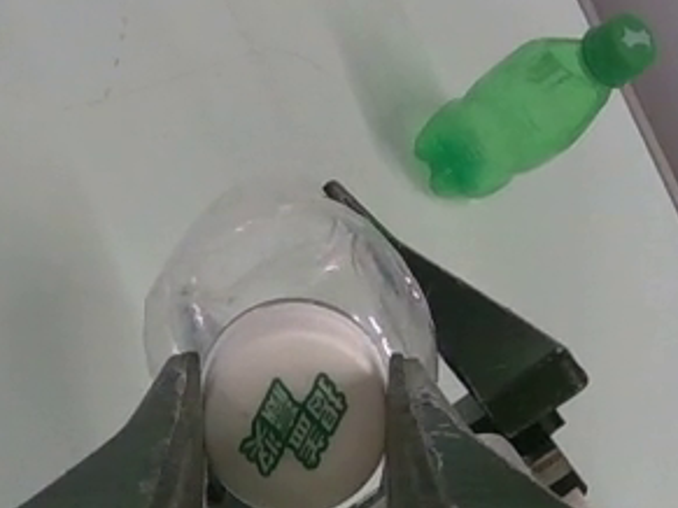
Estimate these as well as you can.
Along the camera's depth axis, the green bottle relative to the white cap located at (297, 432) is farther.
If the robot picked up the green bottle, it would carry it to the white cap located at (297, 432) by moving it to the left in the frame.
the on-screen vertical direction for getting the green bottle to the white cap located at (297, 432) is down
